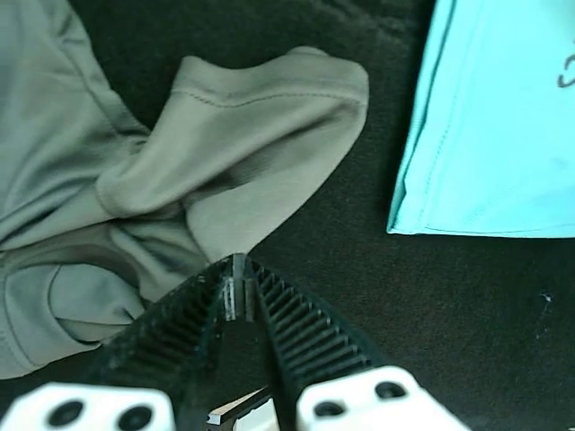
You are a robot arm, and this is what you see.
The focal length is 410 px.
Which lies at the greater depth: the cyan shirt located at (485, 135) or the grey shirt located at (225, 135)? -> The cyan shirt
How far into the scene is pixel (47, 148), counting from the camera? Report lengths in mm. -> 168 mm
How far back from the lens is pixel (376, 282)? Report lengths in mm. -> 228 mm
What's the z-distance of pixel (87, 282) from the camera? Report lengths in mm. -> 197 mm
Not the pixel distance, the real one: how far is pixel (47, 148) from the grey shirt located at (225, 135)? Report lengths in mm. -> 75 mm
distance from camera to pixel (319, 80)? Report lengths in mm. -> 154 mm
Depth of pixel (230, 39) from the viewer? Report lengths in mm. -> 169 mm
